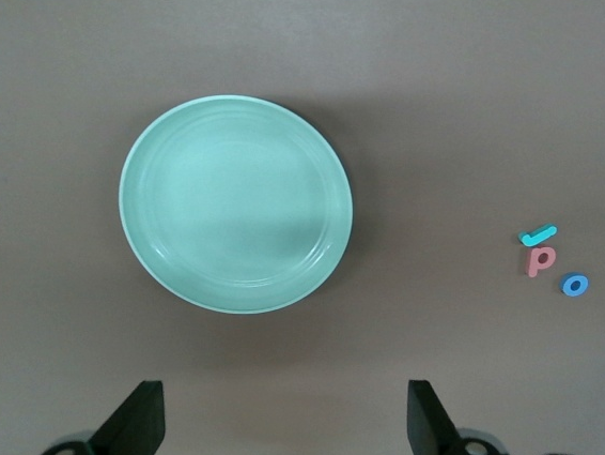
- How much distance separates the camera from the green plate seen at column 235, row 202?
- About 37.5 cm.
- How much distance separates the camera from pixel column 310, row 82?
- About 34.0 cm.
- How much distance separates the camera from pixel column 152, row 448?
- About 14.1 cm.
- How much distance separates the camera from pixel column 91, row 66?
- About 33.6 cm.
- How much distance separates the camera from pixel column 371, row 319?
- About 42.4 cm.
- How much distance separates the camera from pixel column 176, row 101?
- About 34.6 cm.
